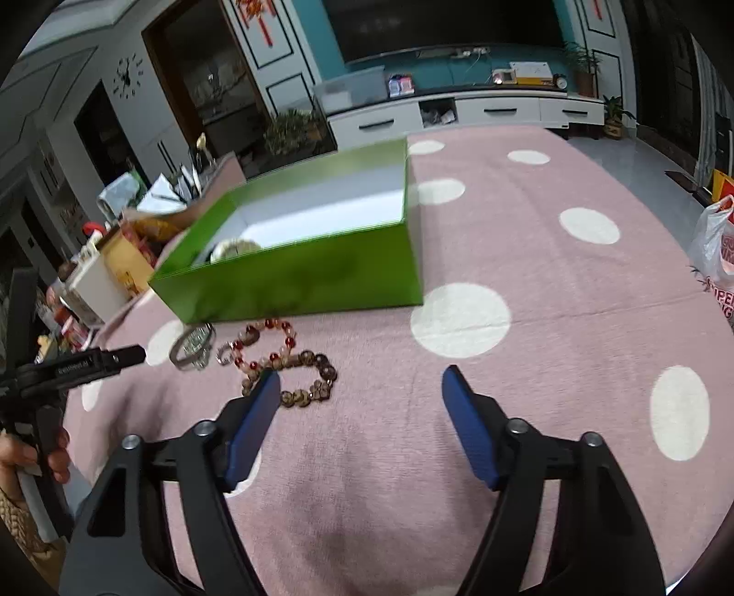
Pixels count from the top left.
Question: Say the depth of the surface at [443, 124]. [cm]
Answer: 154.5cm.

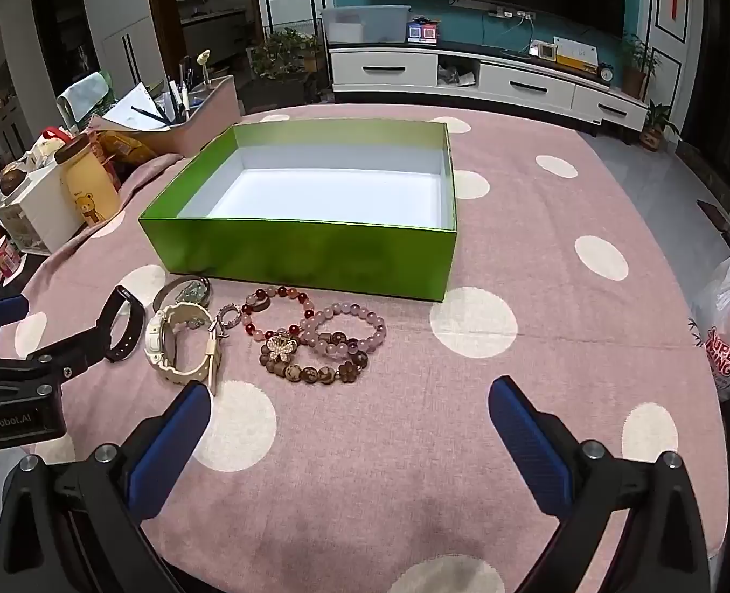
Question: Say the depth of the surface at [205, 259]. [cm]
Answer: 27.2cm.

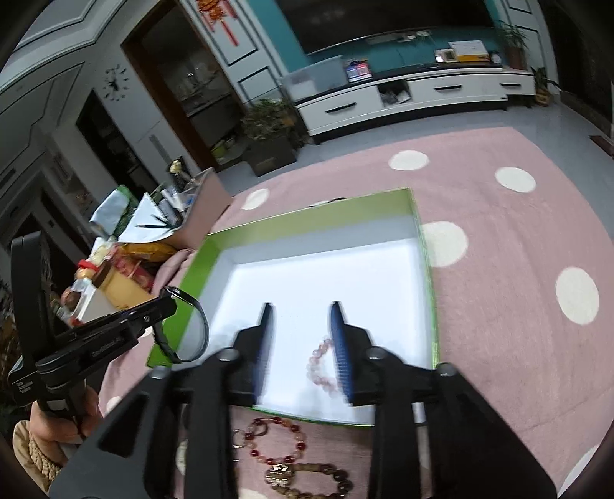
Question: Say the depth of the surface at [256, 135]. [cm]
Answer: 179.5cm.

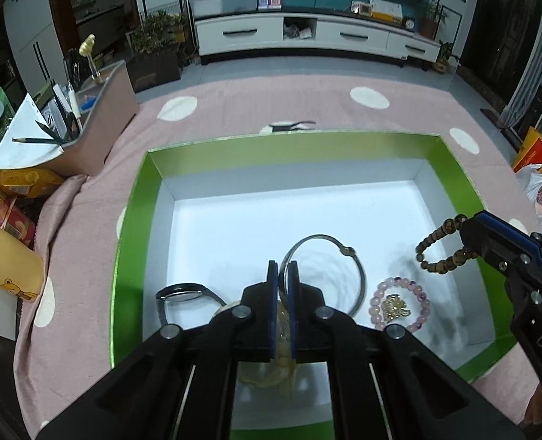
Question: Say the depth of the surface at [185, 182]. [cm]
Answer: 20.0cm.

